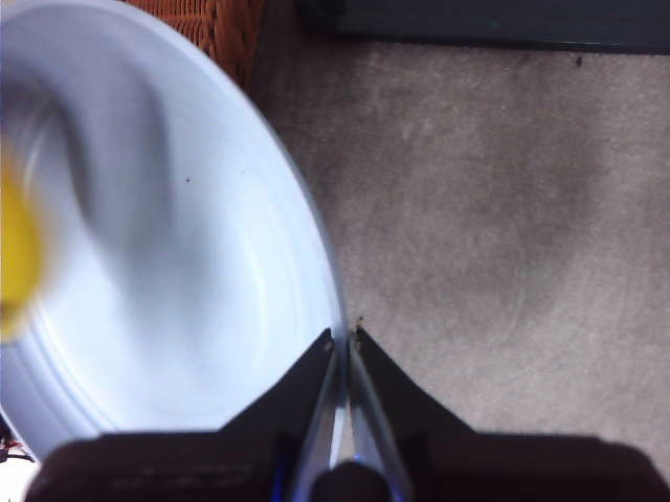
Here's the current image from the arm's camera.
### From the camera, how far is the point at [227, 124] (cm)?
The point at [227, 124] sits about 14.4 cm away.

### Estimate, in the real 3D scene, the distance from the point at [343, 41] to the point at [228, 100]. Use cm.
Looks like 17.1 cm.

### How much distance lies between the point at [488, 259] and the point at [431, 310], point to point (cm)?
Around 4.1 cm, point to point.

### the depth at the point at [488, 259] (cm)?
Estimated at 24.0 cm.

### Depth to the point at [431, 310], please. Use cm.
Close to 25.6 cm.

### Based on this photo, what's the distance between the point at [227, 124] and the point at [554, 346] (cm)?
approx 17.9 cm

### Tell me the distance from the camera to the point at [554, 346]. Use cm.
Roughly 22.5 cm.

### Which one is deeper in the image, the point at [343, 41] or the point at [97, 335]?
It would be the point at [343, 41].

